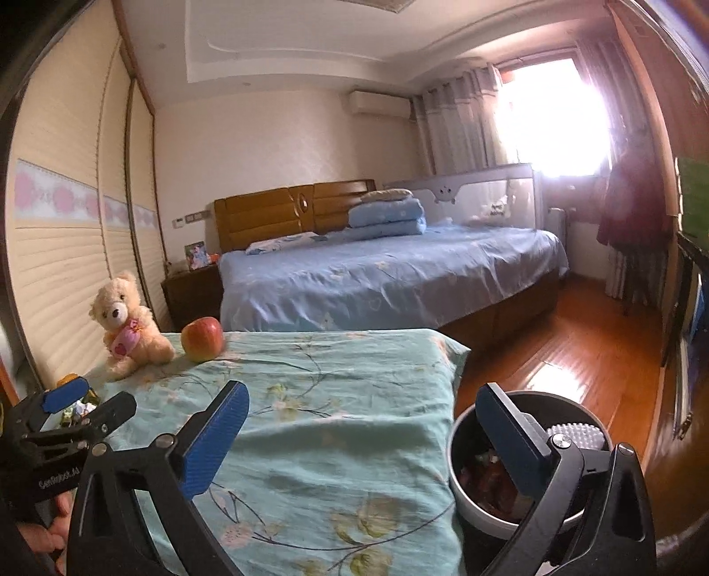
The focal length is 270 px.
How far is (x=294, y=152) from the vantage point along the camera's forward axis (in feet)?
8.048

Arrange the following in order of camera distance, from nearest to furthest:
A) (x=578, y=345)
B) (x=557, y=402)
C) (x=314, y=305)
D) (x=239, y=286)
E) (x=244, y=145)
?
(x=557, y=402) → (x=314, y=305) → (x=239, y=286) → (x=578, y=345) → (x=244, y=145)

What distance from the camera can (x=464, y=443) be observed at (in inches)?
10.95

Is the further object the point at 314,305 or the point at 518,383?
the point at 518,383

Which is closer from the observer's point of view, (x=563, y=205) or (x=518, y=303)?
(x=518, y=303)

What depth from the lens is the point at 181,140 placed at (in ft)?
6.097

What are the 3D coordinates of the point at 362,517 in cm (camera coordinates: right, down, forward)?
(0.2, 17.0, 16.9)

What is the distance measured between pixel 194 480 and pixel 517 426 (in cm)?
10.7

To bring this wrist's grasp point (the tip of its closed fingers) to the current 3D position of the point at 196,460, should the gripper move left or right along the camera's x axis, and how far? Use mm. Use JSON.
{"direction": "left", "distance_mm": 53}

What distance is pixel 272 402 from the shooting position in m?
0.337

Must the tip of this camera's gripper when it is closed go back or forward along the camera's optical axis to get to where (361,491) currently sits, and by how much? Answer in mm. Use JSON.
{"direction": "forward", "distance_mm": 66}

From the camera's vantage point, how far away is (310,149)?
8.256 feet

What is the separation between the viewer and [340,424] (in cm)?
26.8

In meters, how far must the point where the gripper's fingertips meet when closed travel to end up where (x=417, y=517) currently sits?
0.137

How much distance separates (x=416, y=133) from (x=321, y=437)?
11.932ft

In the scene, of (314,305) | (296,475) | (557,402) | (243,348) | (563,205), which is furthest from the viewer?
(563,205)

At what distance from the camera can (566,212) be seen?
5.737ft

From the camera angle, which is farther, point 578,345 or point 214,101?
point 214,101

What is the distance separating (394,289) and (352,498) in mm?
626

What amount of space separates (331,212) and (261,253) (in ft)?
3.194

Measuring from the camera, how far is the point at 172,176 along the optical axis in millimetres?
1911

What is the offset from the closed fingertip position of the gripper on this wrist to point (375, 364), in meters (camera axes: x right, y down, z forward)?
(0.023, 0.052, 0.264)

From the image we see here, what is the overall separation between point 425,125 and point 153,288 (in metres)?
3.345

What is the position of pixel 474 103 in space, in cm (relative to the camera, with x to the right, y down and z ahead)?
(119.5, -208.8, 209.0)

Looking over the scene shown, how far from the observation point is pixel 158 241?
1.906m

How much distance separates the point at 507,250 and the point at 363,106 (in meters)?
2.534

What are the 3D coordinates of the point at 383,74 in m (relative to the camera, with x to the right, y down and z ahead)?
(0.270, -2.603, 2.274)
